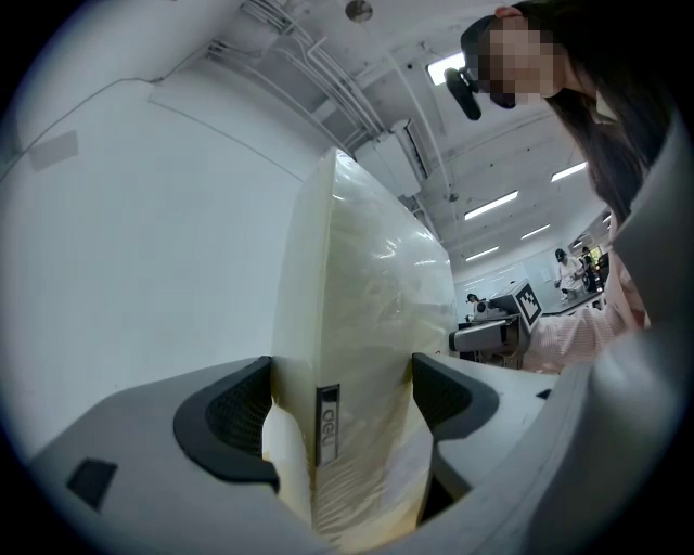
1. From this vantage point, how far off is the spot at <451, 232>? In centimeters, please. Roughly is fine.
466cm or so.
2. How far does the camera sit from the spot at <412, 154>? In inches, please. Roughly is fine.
63in, roughly.
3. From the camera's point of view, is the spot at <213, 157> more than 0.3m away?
Yes
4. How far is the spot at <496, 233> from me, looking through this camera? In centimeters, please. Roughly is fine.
That's 467cm.
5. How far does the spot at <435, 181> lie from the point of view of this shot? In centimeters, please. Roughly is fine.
Approximately 287cm.
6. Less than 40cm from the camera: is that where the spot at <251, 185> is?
No
